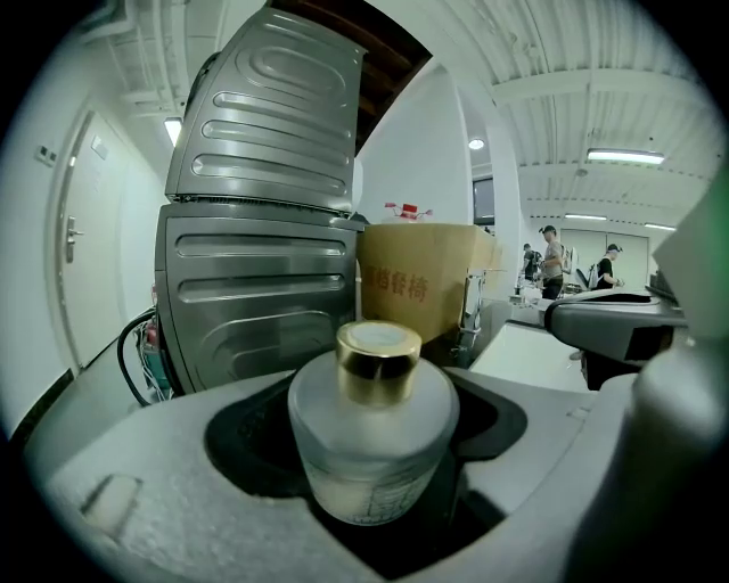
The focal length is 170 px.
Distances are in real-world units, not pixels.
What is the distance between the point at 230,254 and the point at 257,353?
243mm

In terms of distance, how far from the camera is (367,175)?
5.029 feet

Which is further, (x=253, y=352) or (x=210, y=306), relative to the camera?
(x=253, y=352)

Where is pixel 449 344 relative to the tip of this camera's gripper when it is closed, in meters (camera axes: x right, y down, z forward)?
(0.179, 0.073, 0.249)

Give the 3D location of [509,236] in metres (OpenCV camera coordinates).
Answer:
(1.352, -0.502, 1.321)

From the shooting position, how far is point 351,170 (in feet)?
1.48

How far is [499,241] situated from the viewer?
0.65m

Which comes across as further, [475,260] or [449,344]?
[475,260]

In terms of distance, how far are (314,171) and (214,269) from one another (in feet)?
1.10

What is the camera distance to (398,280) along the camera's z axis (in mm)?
660

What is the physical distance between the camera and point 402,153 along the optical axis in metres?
1.18

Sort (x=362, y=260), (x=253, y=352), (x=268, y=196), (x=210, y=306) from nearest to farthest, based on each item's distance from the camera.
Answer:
(x=210, y=306), (x=268, y=196), (x=253, y=352), (x=362, y=260)

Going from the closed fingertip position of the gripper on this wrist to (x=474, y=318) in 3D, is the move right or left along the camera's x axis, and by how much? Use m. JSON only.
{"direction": "right", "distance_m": 0.281}

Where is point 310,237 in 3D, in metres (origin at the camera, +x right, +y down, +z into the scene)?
(-0.145, -0.132, 0.417)

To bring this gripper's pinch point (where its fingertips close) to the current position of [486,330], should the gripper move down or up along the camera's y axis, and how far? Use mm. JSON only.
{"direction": "down", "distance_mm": 70}

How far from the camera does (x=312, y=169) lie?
1.248ft

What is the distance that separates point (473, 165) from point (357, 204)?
6.45 m

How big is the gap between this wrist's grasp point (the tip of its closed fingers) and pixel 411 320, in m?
0.55

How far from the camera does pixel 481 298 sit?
0.40 metres

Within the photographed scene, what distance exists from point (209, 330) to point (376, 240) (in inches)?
25.94

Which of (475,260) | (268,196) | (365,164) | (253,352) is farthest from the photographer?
(365,164)

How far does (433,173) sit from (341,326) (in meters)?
1.18

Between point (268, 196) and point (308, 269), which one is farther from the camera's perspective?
point (308, 269)

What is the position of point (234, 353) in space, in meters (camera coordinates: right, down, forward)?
(-0.313, 0.152, 0.331)

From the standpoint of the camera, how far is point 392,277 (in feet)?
2.23

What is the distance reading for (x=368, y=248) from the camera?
2.561ft

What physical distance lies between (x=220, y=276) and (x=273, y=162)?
0.935 ft
